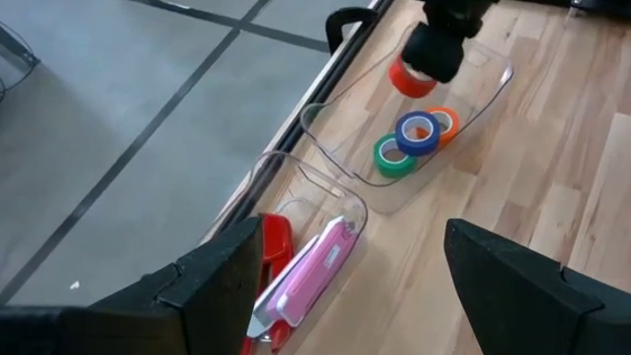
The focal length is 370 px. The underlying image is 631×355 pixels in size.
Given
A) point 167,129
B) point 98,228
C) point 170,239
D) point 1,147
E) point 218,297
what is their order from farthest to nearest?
point 1,147 → point 167,129 → point 98,228 → point 170,239 → point 218,297

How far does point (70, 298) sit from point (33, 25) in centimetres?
238.9

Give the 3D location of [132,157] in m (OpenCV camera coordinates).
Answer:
(-0.947, -0.102, 1.893)

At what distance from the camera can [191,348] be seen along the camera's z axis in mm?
61

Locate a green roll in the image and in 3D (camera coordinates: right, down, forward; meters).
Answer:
[394,156], at (0.114, -0.030, 0.523)

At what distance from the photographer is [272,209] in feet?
1.797

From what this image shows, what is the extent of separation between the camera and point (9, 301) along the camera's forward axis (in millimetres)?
1632

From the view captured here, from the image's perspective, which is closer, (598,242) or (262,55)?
(598,242)

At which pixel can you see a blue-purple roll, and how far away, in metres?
(417,133), 0.515 metres

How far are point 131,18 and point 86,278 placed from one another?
74.59 inches

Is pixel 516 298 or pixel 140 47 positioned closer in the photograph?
pixel 516 298

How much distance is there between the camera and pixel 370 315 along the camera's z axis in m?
0.442

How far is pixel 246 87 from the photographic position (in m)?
1.962

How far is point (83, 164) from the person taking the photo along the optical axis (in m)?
1.953

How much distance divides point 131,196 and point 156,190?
0.459ft

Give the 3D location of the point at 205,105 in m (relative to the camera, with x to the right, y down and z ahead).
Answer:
(-0.592, -0.390, 1.970)

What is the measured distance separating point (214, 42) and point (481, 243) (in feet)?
7.892

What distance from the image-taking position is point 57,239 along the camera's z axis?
68.40 inches

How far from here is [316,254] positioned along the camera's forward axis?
0.411 m

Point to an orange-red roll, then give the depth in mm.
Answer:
(444, 119), 545 mm
